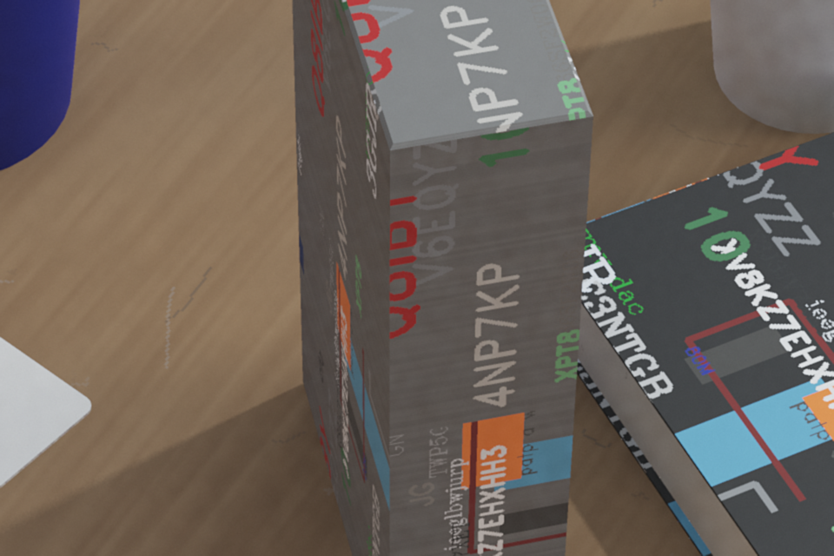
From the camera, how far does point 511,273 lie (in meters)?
0.660

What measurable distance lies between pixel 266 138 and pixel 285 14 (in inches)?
1.77

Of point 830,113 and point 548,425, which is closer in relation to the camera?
point 548,425

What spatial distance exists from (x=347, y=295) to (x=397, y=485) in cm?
4.2

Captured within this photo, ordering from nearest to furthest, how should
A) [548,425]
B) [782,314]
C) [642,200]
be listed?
[548,425]
[782,314]
[642,200]

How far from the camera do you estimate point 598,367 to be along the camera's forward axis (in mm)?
804

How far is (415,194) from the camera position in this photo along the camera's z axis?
2.089ft

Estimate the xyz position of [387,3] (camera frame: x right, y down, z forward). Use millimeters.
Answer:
(-5, -52, 651)

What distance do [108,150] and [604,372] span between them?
0.145 meters

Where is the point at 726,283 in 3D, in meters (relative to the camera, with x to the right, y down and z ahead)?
(0.072, 0.001, 0.797)

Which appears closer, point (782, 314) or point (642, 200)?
point (782, 314)

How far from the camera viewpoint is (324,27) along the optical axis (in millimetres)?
680

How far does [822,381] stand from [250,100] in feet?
0.584

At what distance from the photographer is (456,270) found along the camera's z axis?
2.150 feet

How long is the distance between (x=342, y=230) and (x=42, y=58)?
0.157m

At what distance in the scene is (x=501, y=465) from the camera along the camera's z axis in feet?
2.308

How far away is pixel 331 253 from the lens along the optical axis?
725mm

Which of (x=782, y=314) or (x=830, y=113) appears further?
(x=830, y=113)

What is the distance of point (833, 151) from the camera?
82.6 cm

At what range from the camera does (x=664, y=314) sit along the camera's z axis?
79.1cm

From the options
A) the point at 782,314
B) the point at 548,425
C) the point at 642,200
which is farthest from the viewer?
the point at 642,200

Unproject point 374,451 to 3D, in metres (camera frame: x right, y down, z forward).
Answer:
(-0.009, 0.036, 0.712)
